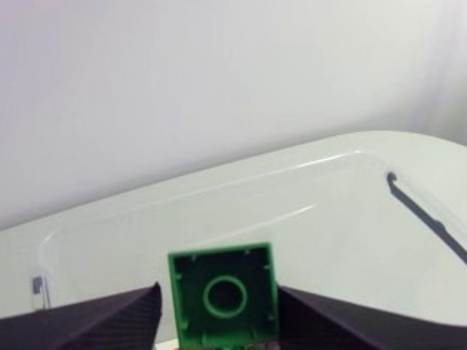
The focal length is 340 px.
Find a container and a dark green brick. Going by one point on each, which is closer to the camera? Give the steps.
Container: pixel (126, 230), depth: about 20.7 cm
Dark green brick: pixel (223, 297), depth: about 9.8 cm
Comparison: 9.8 < 20.7
Answer: dark green brick
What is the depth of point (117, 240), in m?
0.207
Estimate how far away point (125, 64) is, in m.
0.392
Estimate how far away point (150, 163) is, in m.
0.506
